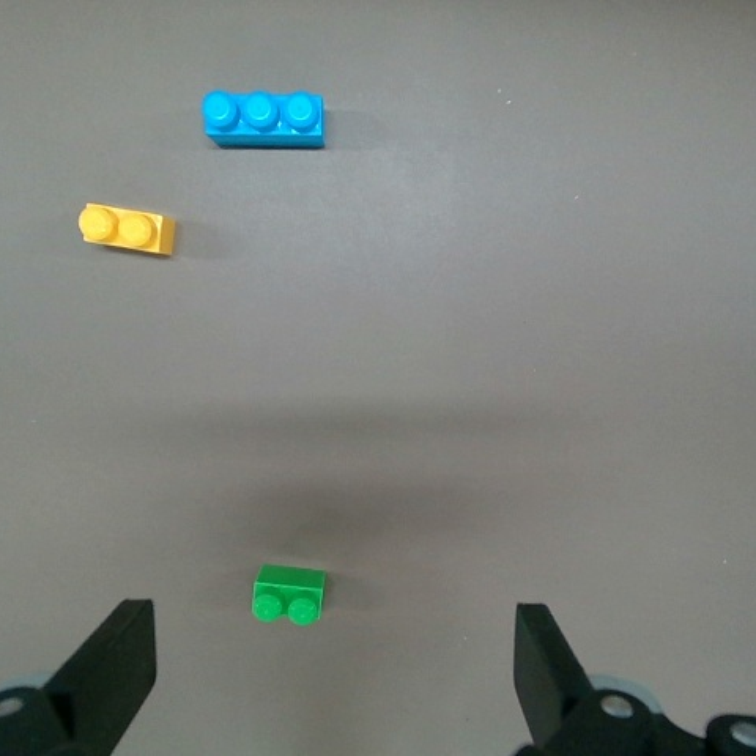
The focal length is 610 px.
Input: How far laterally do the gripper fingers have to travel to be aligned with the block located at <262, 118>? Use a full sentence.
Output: The lateral offset of the block located at <262, 118> from the gripper fingertips is 7.9 cm to the left.
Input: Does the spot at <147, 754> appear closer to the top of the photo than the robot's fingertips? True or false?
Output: False.
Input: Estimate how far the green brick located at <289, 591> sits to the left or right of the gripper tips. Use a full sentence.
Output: Centering the tool tip on the green brick located at <289, 591> calls for a sideways translation of 7.1 cm to the left.
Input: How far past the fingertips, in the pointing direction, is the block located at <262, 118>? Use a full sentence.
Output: Depth-wise, along the approach, the block located at <262, 118> lies in front of the fingers by 32.8 cm.
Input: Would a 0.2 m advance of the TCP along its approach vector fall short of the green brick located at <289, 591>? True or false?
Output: true
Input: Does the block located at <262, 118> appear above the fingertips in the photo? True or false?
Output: True.
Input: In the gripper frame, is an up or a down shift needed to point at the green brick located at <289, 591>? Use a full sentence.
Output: For pointing at the green brick located at <289, 591>, the required vertical shift in the tool frame is down.
